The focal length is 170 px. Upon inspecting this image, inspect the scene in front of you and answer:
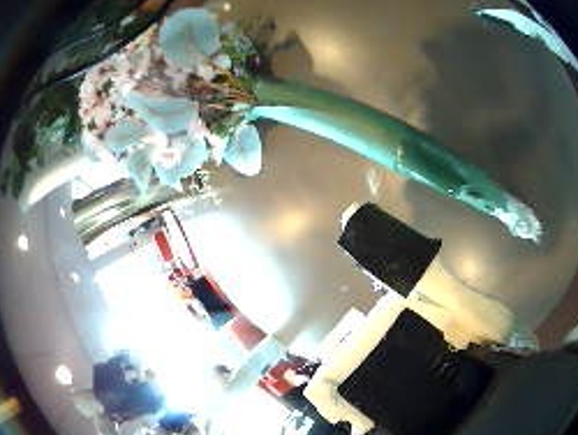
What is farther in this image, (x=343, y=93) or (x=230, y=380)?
(x=230, y=380)

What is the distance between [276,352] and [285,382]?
253.7 centimetres

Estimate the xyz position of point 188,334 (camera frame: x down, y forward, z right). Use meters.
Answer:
(1.739, 2.130, -1.607)

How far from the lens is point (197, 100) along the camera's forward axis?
14.1cm

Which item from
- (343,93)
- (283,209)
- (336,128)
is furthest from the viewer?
(283,209)

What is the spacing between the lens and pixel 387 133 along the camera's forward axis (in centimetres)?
9.5

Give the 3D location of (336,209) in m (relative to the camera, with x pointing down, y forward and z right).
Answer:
(-0.009, 0.180, 0.050)

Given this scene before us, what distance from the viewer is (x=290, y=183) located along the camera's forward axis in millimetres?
210

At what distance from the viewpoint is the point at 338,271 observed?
0.678 feet

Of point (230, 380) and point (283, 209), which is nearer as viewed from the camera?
point (283, 209)

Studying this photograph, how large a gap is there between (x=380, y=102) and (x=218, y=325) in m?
1.331

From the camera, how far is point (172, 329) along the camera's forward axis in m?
2.075

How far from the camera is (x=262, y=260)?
1.018ft

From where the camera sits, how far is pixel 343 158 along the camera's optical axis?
0.157 m

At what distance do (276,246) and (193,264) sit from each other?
93.69 inches

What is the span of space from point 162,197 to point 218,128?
0.866 feet

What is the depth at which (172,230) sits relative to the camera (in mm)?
2289

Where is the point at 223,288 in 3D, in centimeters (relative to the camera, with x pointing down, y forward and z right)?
(23.7, 55.4, -23.1)

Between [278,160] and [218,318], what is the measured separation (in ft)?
3.947

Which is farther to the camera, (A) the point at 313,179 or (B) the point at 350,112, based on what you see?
(A) the point at 313,179

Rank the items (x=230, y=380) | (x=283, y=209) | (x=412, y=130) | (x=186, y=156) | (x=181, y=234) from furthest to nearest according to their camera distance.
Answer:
1. (x=181, y=234)
2. (x=230, y=380)
3. (x=283, y=209)
4. (x=186, y=156)
5. (x=412, y=130)

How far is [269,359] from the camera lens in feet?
1.536

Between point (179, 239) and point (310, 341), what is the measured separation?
2390 mm
